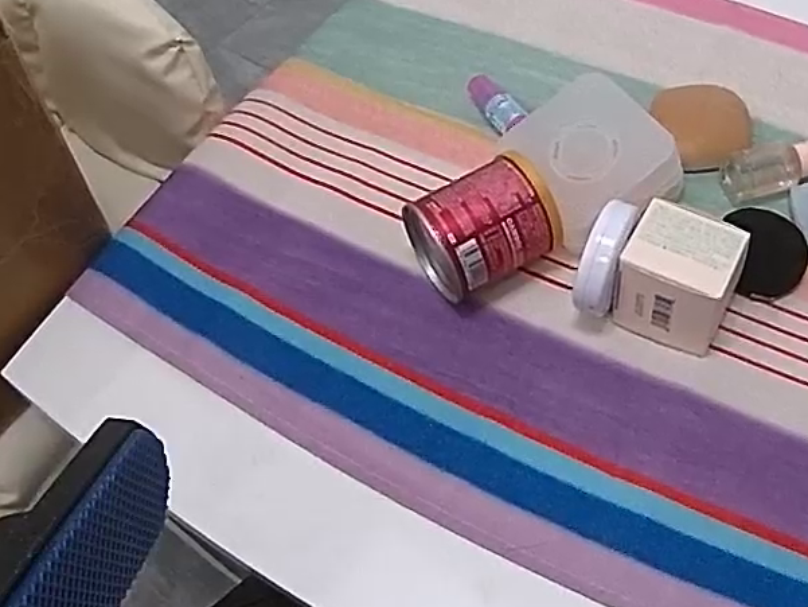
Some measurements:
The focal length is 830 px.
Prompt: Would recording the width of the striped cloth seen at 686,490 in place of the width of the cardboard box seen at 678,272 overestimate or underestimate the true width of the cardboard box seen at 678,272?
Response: Overestimate

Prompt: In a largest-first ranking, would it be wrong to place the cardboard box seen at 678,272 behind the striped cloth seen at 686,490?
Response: No

